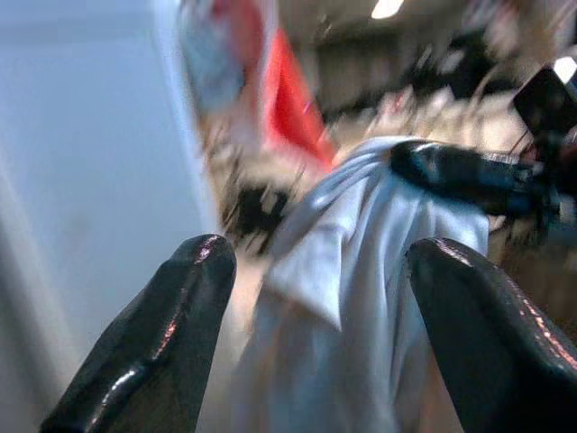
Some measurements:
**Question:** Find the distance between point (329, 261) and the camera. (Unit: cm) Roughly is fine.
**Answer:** 17

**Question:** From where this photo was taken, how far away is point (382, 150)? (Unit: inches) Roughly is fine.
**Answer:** 8

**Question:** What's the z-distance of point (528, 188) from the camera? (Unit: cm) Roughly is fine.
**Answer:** 20

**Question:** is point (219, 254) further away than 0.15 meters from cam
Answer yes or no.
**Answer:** No

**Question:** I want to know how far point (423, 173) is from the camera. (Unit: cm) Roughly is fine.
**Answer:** 19

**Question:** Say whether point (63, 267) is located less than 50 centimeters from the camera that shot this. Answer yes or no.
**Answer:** Yes

